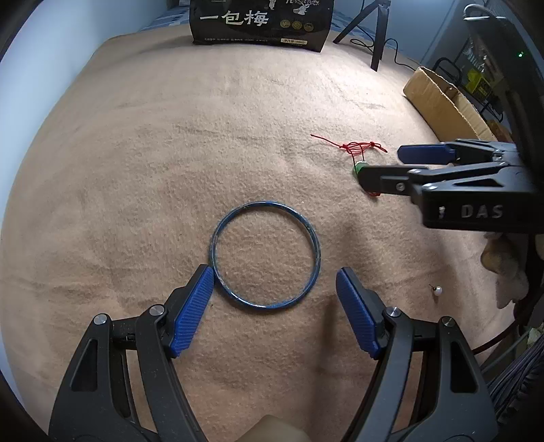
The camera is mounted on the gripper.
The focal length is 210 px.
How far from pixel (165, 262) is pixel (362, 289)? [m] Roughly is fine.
0.11 metres.
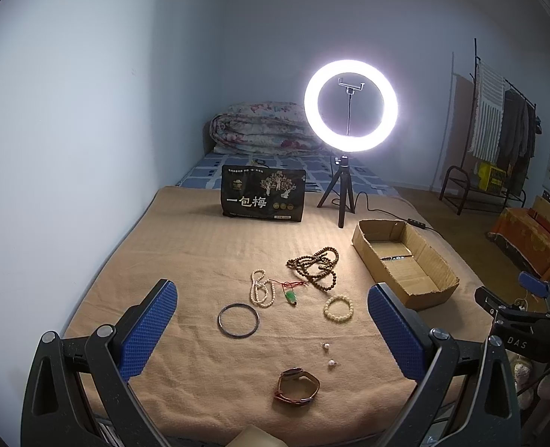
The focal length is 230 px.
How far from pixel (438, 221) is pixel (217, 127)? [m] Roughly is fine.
1.71 metres.
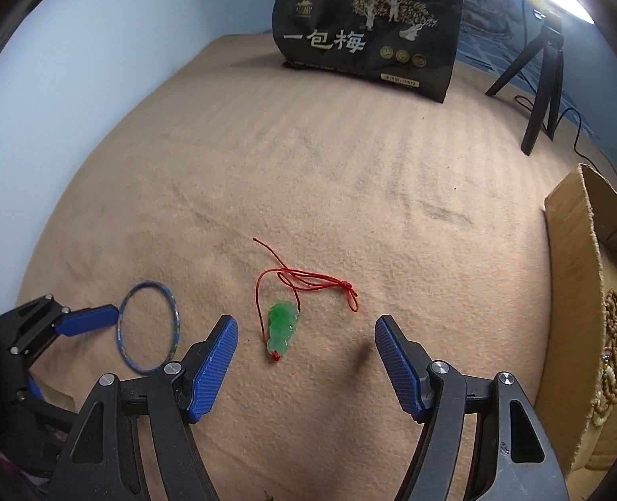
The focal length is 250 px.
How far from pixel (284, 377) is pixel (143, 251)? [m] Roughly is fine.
0.15 metres.
